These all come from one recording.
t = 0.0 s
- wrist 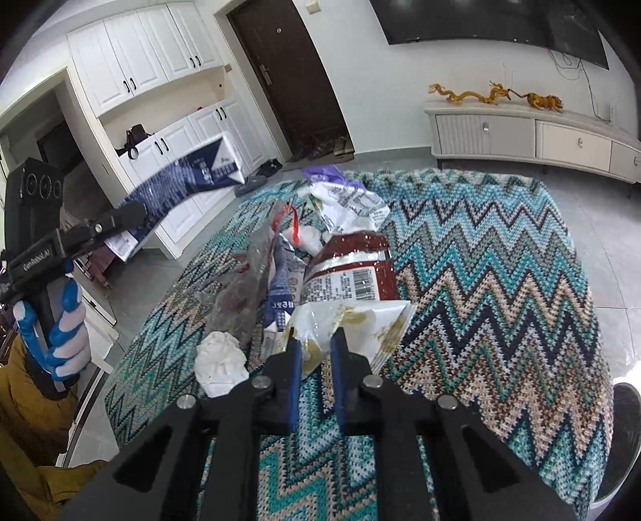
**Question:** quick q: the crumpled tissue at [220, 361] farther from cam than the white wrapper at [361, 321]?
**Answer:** Yes.

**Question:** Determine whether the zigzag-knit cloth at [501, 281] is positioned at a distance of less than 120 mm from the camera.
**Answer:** No.

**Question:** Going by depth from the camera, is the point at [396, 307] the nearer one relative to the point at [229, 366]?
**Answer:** Yes.

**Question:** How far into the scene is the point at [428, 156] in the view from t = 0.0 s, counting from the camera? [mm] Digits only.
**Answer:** 1427

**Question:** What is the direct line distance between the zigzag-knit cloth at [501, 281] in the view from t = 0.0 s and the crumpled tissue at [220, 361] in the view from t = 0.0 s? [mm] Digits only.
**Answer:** 276

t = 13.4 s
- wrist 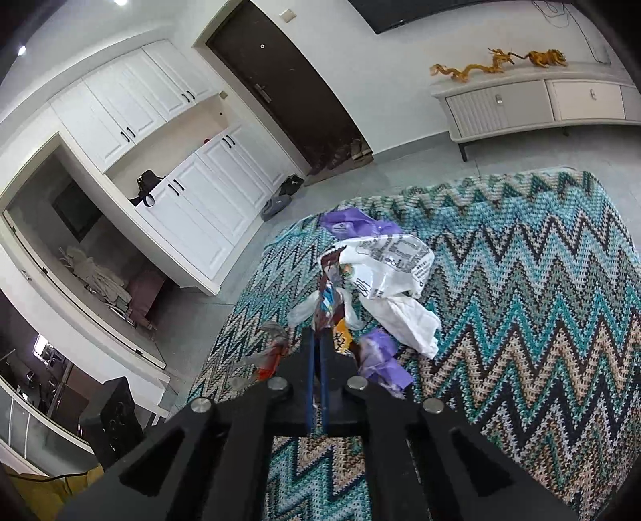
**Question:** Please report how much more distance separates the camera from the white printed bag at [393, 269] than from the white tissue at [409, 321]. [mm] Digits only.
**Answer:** 48

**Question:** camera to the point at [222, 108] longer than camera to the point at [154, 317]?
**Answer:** No.

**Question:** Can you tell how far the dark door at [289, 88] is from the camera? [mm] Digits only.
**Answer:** 1909

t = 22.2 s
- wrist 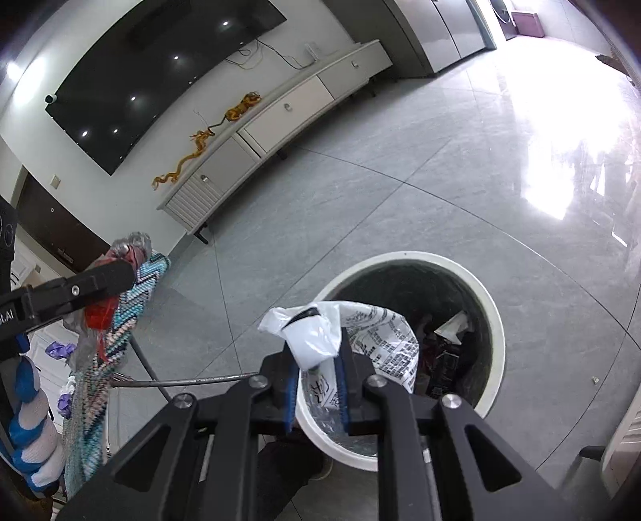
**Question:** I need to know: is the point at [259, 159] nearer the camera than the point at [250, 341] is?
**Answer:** No.

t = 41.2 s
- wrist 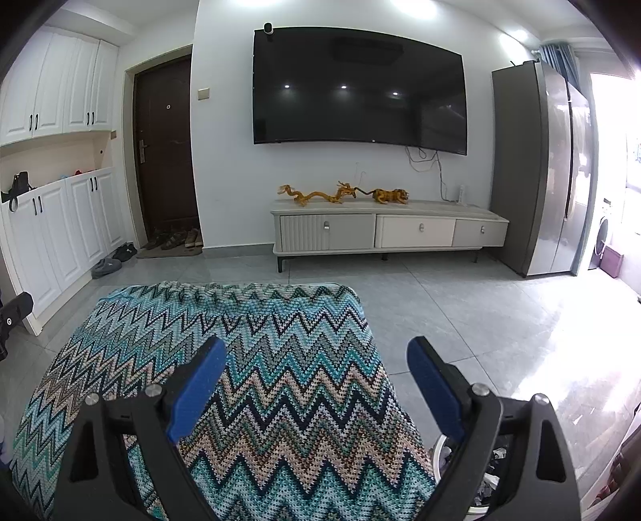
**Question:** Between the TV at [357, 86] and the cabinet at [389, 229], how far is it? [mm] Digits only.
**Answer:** 993

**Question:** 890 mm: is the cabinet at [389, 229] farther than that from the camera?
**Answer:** Yes.

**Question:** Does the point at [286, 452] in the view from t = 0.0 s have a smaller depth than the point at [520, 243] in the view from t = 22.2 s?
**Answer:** Yes.

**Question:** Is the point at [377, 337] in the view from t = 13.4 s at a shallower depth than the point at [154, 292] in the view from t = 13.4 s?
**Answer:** Yes.

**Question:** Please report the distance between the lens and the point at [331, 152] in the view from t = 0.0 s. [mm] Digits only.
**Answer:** 2092

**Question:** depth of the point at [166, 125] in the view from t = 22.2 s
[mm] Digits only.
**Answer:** 1158

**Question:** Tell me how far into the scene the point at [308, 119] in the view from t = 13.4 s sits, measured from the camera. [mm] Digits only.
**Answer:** 2137

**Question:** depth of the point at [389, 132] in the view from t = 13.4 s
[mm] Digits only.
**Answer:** 1409

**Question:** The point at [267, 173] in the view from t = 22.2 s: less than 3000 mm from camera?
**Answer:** Yes.

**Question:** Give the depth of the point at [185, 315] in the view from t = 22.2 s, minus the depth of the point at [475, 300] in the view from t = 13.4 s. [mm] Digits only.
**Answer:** 940

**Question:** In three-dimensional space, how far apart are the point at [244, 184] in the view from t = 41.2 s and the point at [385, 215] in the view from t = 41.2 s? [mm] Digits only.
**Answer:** 967

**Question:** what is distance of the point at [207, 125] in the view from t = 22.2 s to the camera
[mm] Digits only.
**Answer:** 1285

